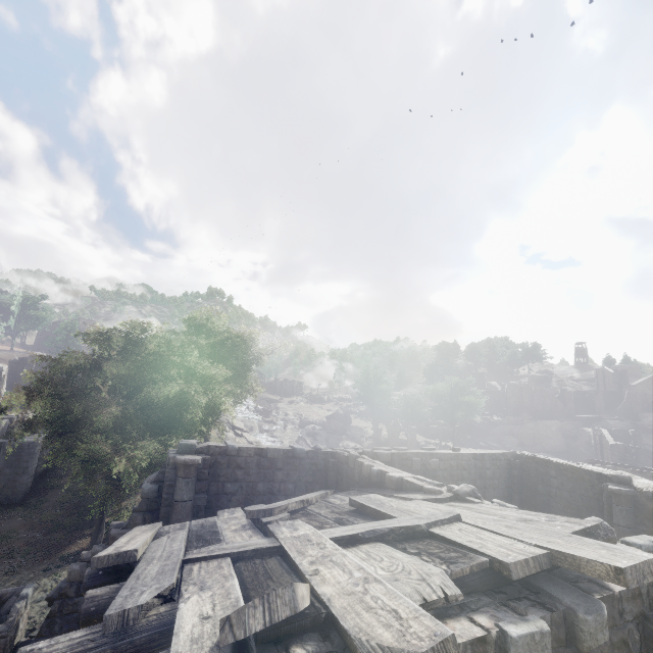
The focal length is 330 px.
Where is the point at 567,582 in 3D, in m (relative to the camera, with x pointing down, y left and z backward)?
(3.16, -2.99, -4.04)

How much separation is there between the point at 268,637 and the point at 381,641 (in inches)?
40.7

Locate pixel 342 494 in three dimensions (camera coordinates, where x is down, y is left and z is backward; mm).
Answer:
(5076, -478, -9875)

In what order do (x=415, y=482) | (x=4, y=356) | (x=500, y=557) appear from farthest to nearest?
(x=4, y=356) > (x=415, y=482) > (x=500, y=557)

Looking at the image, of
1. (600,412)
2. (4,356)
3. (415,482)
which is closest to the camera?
(415,482)

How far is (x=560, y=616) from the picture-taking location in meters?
3.48

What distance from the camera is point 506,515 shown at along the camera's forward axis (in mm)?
5516

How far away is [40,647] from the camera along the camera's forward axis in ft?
10.8

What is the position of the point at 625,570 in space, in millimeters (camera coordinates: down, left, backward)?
(2437, -2986, -3256)

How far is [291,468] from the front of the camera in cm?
1203

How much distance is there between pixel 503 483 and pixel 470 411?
49256 millimetres

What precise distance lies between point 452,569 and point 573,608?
1265mm

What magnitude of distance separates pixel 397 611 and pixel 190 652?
1.78 m

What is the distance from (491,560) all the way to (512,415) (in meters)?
75.2

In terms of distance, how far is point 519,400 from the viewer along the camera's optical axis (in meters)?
67.9

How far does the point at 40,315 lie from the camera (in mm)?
68875

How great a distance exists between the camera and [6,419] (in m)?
25.9

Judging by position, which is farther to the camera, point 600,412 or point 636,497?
point 600,412

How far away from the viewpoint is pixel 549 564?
152 inches

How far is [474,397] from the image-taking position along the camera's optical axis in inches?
2389

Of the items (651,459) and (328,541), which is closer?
(328,541)

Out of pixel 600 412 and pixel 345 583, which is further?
pixel 600 412

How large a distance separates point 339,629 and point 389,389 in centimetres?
7187
